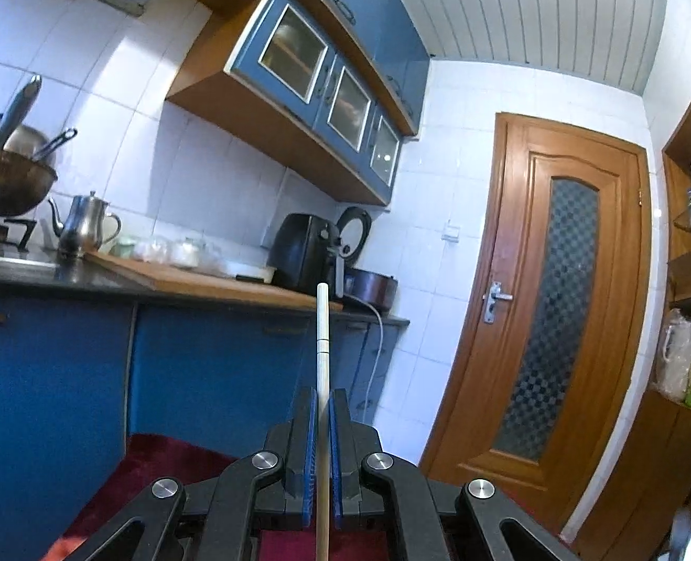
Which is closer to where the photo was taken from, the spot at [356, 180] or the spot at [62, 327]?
the spot at [62, 327]
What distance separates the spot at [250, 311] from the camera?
roughly 0.61 m
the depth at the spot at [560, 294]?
roughly 1.19 m
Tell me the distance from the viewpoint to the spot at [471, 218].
roughly 1.43 m
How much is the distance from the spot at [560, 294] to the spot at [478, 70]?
roughly 1.32 m
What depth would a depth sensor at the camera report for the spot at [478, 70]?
roughly 1.48 m
